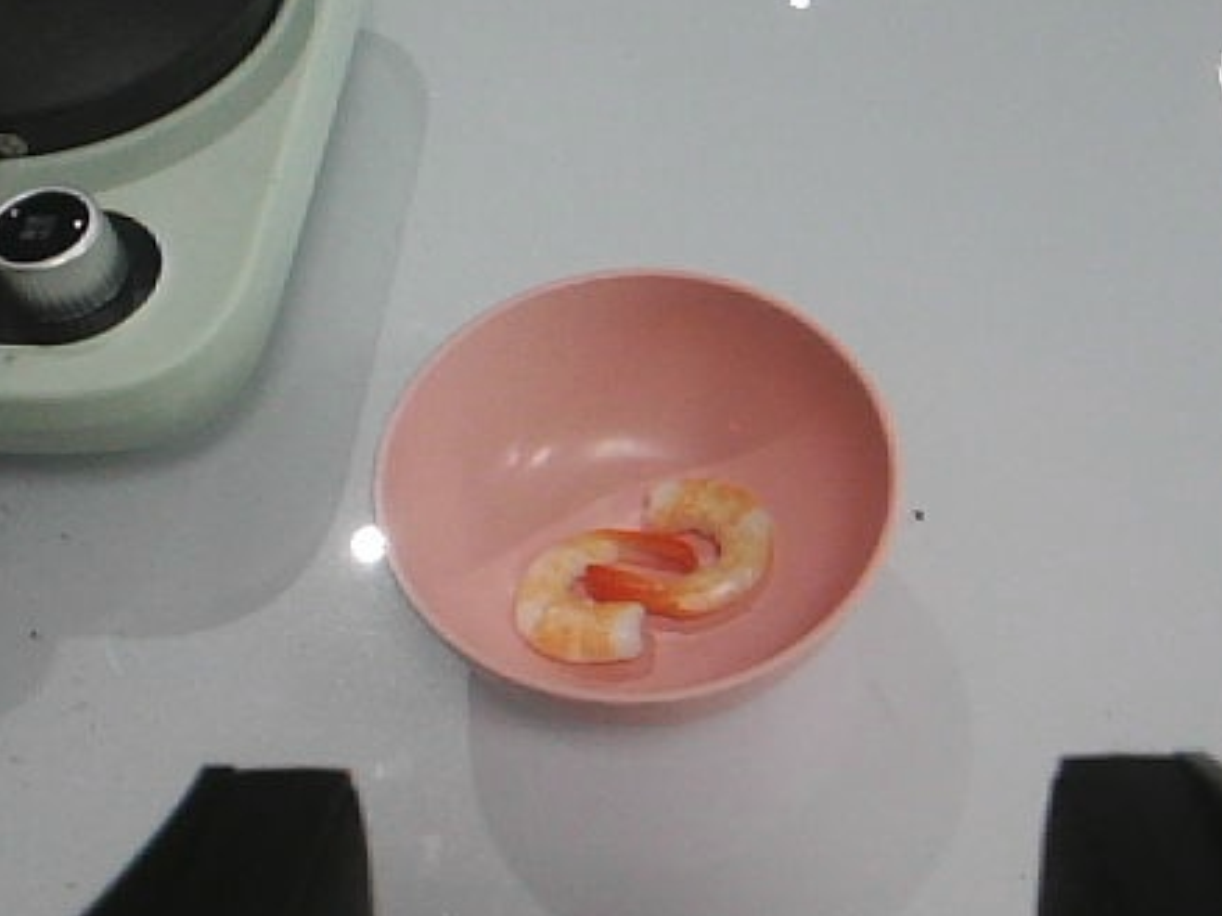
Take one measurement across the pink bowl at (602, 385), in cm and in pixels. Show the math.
True size ≈ 13.3 cm
Edge pixels: (377, 487), (894, 487)
Apparent size = 894 - 377 = 517 px
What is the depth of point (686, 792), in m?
0.369
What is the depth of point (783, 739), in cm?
37.7
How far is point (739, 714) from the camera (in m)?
0.381
